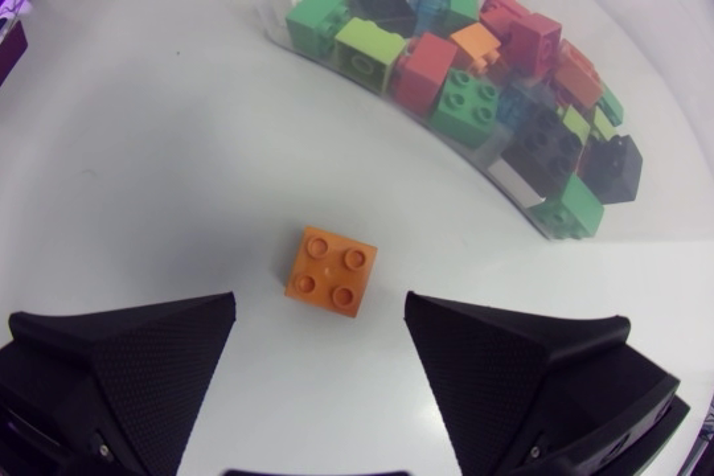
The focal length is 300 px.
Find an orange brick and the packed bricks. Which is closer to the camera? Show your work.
Orange brick: at (329, 270), depth: about 12.3 cm
Packed bricks: at (509, 79), depth: about 8.0 cm
Comparison: 8.0 < 12.3
Closer to the camera: packed bricks
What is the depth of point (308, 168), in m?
0.15
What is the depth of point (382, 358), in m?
0.13
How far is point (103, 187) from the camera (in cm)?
15.4
